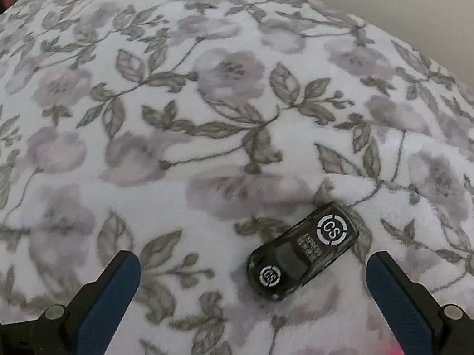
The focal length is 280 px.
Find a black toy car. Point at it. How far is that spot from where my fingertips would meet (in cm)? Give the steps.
Where the fingertips would meet: at (251, 248), depth ≈ 13.1 cm
Black toy car: at (302, 251), depth ≈ 14.6 cm
Forward = object depth - fingertip depth = 14.6 - 13.1 = 1.5 cm
Right of the fingertips ≈ 2.8 cm
Down from the fingertips ≈ 0.7 cm
Distance = sqrt(forward^2 + right^2 + down^2) = sqrt(1.5^2 + 2.8^2 + 0.7^2) = 3.3 cm
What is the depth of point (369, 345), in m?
0.145
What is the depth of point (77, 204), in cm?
16.1
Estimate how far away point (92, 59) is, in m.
0.235
